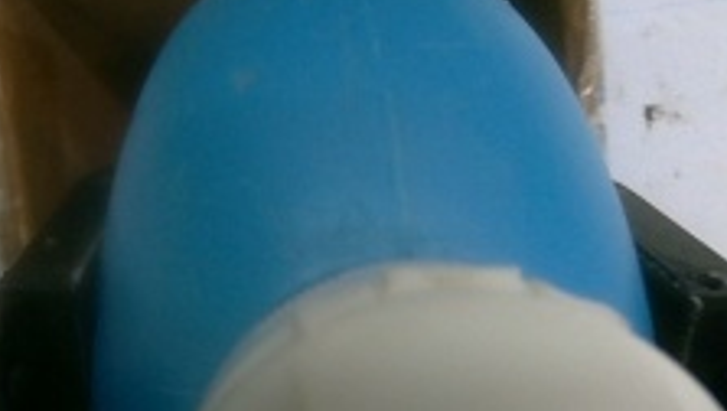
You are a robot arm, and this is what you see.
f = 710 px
Depth estimate for the point at (11,314), please. Give it in cm. A rough figure will do. Leave out the unit.

8

Depth estimate for the blue bottle near (366,203), please. Give it in cm. A rough figure will do. Leave out the unit.

8

Depth estimate for the point at (135,210), please. Give it in cm. A rough figure will do. Leave out the unit.

9

Depth estimate for the point at (692,177), please. Give it in cm. A rough figure will do. Leave out the unit.

28

Depth estimate for the point at (399,216), please. Give it in cm. A rough figure will do. Leave out the unit.

8

Depth estimate for the point at (686,210), please. Give it in cm. A rough figure will do. Leave out the unit.

28

How far back from the lens is the point at (715,60)? Give it in cm. A rough figure will do. Leave out the unit.

28

